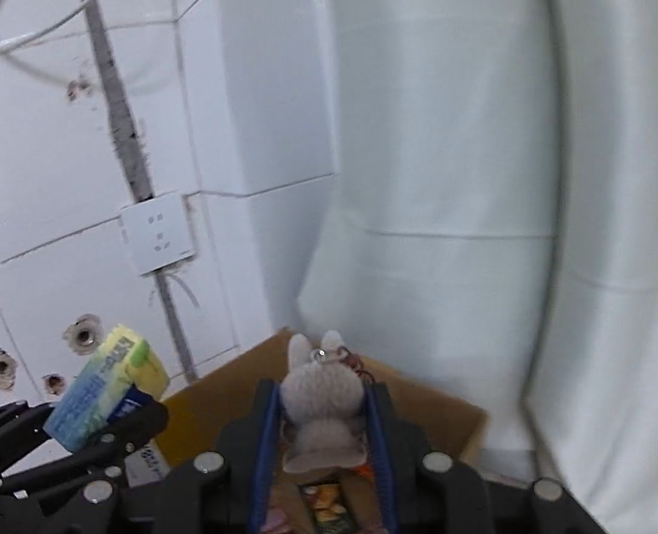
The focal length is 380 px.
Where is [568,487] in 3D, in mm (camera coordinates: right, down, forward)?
(232, 204, 256)

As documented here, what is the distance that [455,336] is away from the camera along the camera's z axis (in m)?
0.29

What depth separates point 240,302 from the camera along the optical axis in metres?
0.51

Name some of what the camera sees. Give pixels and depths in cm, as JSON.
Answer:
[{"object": "plush toy", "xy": [321, 405], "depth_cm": 10.9}]

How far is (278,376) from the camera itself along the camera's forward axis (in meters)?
0.42

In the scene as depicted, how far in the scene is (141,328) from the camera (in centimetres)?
46.1

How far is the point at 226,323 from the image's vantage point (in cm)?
55.3

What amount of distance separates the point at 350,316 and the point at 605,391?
0.24 meters

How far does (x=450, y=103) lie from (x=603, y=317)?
0.17 metres

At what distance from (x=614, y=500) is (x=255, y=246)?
18.75 inches

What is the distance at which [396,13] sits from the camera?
19.5 centimetres

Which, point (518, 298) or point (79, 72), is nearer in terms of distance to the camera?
point (518, 298)

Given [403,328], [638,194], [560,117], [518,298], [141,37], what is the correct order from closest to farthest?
[638,194], [560,117], [518,298], [403,328], [141,37]

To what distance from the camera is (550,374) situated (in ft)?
0.81

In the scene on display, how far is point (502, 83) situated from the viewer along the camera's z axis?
18.8 cm

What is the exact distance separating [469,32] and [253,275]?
13.64 inches

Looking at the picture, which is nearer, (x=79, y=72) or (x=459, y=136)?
(x=459, y=136)

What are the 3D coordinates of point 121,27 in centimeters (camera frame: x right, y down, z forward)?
(-25.6, -30.8, 34.4)
